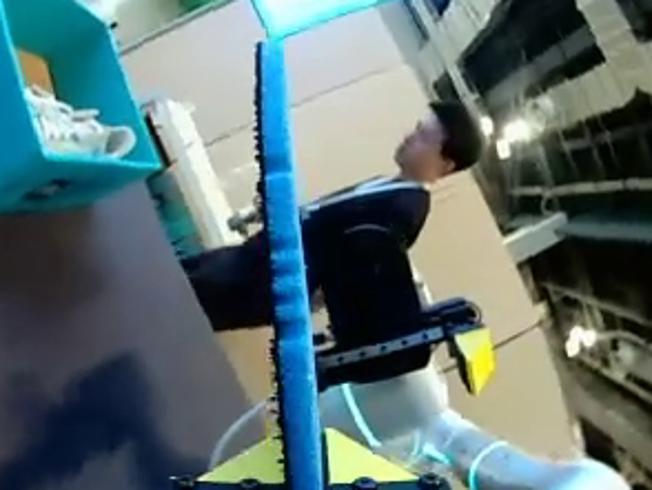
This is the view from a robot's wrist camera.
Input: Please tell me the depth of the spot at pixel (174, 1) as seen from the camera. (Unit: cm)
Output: Measured from the camera, the spot at pixel (174, 1) is 619.7 centimeters away.
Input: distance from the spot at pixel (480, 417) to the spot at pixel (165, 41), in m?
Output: The real-world distance between the spot at pixel (480, 417) and the spot at pixel (165, 41) is approximately 2.749 meters.
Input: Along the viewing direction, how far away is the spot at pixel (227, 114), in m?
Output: The distance between the lens and the spot at pixel (227, 114) is 2.479 meters.
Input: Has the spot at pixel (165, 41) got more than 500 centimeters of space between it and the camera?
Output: Nope
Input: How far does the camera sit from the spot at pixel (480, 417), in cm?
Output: From the lens, the spot at pixel (480, 417) is about 220.8 centimeters away.
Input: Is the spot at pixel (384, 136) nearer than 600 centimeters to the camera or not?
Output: Yep
